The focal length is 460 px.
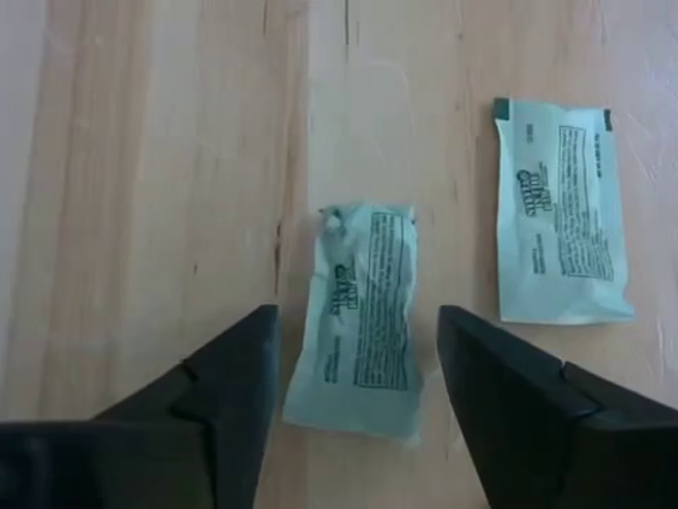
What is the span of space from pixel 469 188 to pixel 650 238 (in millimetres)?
49

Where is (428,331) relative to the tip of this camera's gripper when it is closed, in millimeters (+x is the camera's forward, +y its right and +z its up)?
(0, 14, 0)

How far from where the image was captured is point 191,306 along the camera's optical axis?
0.105m

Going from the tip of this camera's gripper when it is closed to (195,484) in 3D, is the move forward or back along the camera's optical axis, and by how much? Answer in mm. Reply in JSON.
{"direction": "back", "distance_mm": 53}

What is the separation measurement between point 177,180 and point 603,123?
11.4cm

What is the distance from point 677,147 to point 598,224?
0.115 feet

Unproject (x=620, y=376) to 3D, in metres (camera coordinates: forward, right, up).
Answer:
(0.112, 0.068, -0.029)

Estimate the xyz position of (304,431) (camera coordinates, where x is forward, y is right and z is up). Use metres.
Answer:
(0.103, -0.008, -0.040)

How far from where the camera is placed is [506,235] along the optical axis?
0.379ft

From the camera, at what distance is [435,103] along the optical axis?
0.406 ft

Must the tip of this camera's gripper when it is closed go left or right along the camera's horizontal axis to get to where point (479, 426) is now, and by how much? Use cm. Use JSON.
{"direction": "right", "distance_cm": 1.9}

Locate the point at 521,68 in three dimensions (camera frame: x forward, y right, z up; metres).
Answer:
(0.129, 0.051, 0.052)

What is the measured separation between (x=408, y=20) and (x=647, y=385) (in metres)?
0.113

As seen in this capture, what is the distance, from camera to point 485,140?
0.403ft

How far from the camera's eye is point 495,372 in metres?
0.080

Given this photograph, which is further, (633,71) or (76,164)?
(633,71)

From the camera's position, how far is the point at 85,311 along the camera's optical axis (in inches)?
4.04

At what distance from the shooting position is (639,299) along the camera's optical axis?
0.385 feet

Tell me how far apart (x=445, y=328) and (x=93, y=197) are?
8.8 centimetres

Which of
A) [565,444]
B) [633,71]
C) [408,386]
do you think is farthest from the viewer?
[633,71]

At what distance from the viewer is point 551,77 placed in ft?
0.424

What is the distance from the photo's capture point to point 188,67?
0.119m

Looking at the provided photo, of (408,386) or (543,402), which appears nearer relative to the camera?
(543,402)

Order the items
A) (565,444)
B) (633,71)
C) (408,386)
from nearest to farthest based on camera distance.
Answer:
1. (565,444)
2. (408,386)
3. (633,71)

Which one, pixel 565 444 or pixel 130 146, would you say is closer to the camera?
pixel 565 444

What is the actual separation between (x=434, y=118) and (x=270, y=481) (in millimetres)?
98

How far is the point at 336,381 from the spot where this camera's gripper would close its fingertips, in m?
0.015
